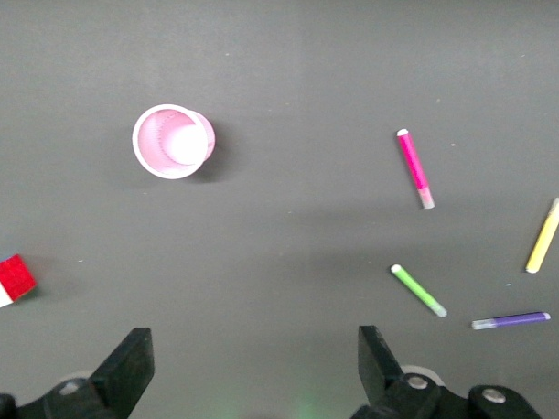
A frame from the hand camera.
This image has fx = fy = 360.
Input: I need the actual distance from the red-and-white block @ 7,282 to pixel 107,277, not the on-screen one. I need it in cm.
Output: around 13.4 cm
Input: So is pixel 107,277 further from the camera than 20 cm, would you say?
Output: yes
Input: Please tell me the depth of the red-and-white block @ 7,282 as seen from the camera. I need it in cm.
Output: around 52.0 cm
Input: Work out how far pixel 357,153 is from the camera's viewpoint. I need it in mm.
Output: around 544 mm
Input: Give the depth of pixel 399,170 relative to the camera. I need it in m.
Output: around 0.554 m
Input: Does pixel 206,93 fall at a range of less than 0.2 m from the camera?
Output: no
